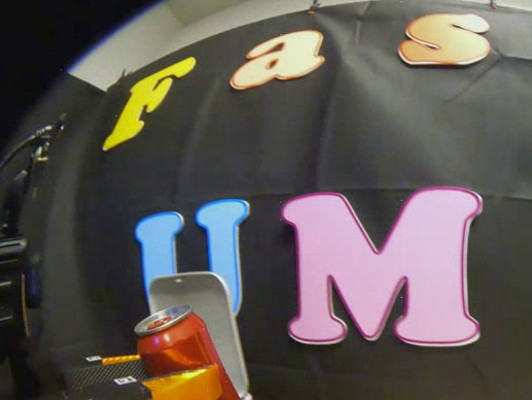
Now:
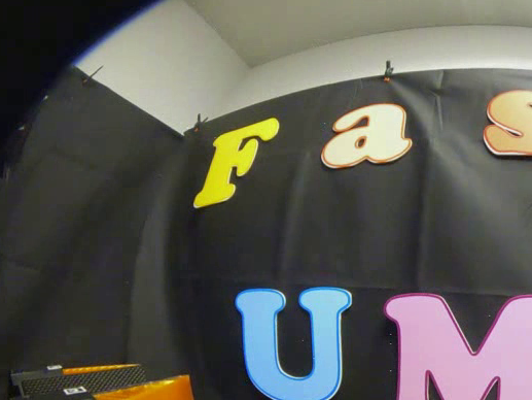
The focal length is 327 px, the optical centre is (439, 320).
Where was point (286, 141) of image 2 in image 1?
[199, 75]
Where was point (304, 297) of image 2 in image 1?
[201, 214]
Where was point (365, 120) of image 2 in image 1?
[280, 45]
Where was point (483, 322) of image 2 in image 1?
[387, 217]
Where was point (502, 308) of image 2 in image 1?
[408, 201]
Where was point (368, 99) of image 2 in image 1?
[288, 29]
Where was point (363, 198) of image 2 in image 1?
[269, 113]
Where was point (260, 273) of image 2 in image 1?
[159, 198]
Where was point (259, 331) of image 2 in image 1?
[158, 257]
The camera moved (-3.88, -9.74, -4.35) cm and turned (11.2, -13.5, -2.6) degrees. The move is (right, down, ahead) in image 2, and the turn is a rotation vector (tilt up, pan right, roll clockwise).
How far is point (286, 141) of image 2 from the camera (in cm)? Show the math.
Match in image 1: (199, 75)
Lens distortion: too large to triangulate
Depth ≈ 71.2 cm
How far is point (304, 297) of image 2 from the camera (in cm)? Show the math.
Match in image 1: (201, 214)
Lens distortion: too large to triangulate
Depth ≈ 69.9 cm
